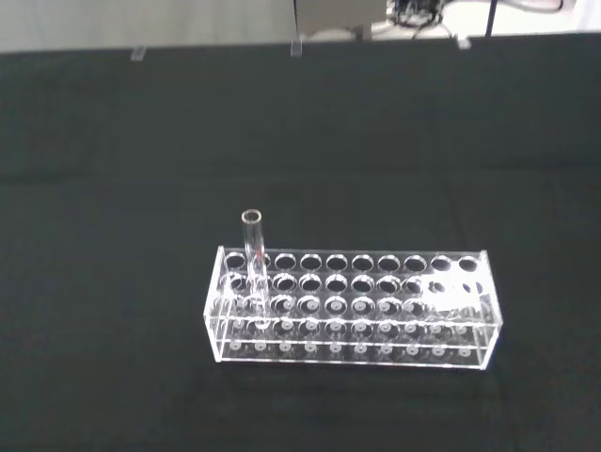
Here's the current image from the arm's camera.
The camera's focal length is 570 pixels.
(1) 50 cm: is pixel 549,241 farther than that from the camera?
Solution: yes
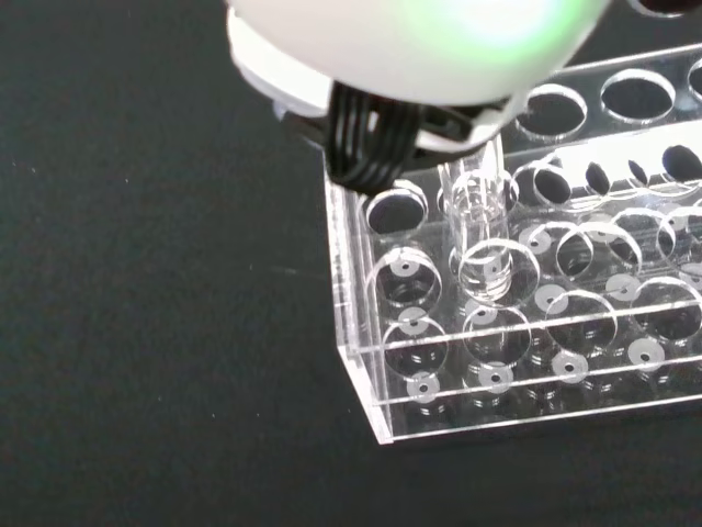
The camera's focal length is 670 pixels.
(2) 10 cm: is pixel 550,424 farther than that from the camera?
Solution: yes
